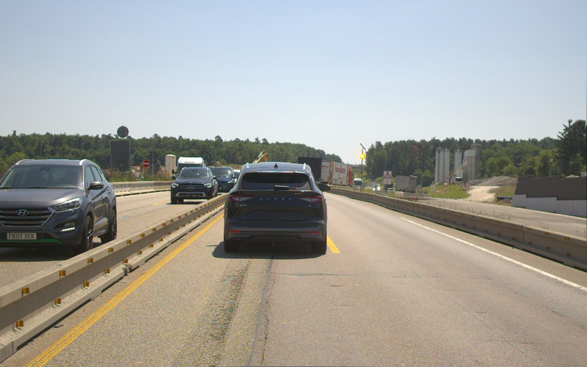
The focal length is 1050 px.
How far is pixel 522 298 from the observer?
12.7 meters

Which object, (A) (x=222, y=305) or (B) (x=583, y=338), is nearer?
(B) (x=583, y=338)

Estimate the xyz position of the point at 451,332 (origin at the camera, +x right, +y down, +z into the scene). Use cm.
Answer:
(150, 143, 985)

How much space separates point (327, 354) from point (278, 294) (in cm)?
408

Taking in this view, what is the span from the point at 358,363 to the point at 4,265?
30.1 ft

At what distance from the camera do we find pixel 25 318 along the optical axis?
8782mm

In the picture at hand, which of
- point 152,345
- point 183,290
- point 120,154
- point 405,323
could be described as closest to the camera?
point 152,345

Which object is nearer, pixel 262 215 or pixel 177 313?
pixel 177 313

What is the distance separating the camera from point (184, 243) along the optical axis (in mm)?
20592

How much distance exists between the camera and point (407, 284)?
45.7ft

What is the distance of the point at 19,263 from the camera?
637 inches

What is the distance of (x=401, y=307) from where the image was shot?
11571mm

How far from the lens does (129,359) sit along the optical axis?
826 cm

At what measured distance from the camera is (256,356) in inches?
332

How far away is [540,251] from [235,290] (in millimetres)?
9800

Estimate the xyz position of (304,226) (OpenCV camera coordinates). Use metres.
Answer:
(0.21, 0.76, 17.06)

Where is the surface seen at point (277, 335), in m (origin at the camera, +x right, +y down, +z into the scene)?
(-0.13, 1.41, 9.55)

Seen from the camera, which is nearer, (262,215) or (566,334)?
(566,334)

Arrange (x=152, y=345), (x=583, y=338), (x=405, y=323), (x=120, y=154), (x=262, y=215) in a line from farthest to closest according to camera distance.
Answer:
(x=120, y=154) → (x=262, y=215) → (x=405, y=323) → (x=583, y=338) → (x=152, y=345)

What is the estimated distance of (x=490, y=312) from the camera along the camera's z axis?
11.3 metres

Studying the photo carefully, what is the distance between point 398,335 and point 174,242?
10.2 metres

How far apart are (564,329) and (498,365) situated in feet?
7.12

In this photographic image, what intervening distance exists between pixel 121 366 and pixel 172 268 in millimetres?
7666
